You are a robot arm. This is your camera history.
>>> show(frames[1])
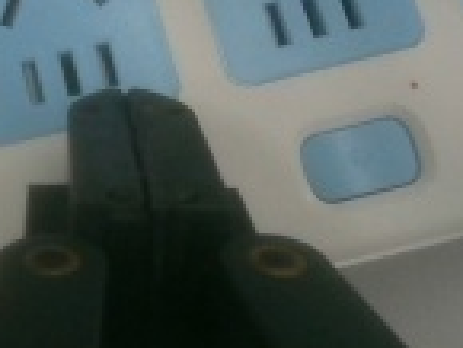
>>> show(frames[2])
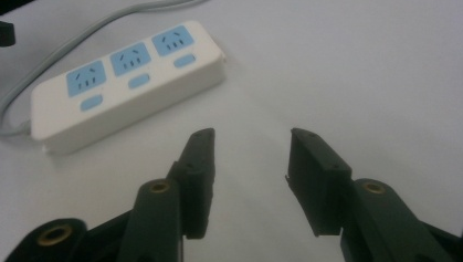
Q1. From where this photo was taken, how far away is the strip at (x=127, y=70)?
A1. The strip at (x=127, y=70) sits about 0.211 meters away.

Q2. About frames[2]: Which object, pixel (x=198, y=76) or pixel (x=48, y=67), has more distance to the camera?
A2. Pixel (x=48, y=67) is farther.

